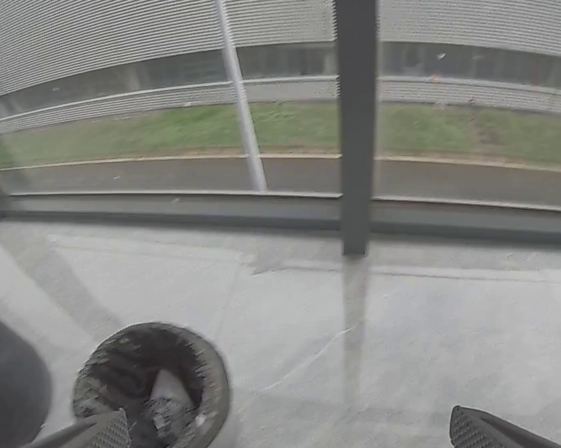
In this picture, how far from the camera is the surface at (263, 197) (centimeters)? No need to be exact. About 97 centimeters
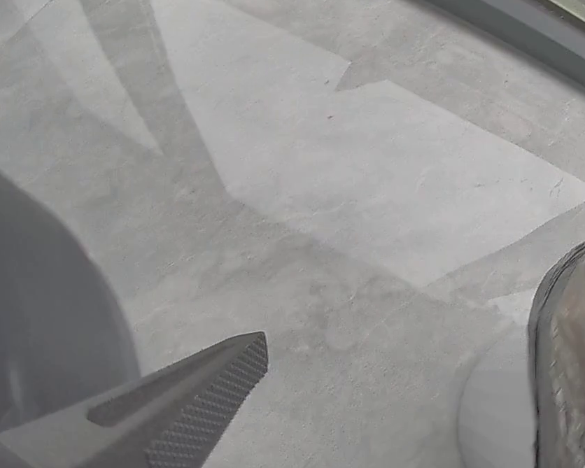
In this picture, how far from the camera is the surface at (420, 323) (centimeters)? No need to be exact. About 31 centimeters
